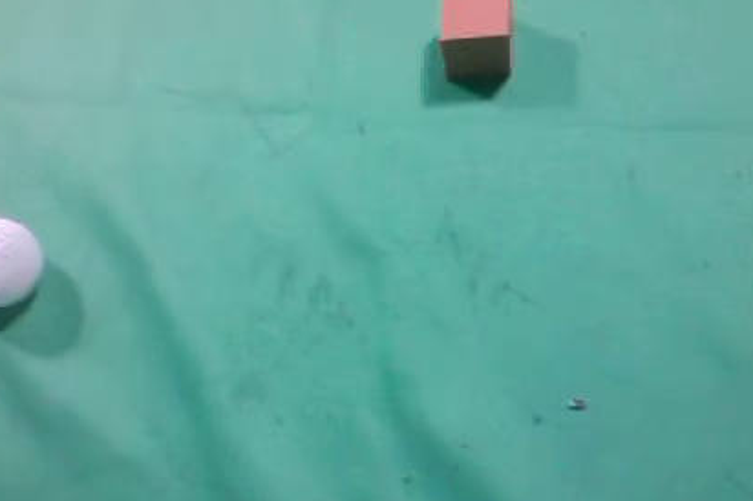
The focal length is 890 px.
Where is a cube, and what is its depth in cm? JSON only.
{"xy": [477, 2], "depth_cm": 39.4}
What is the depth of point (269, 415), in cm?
38.3
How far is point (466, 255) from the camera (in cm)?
39.0
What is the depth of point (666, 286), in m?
0.370
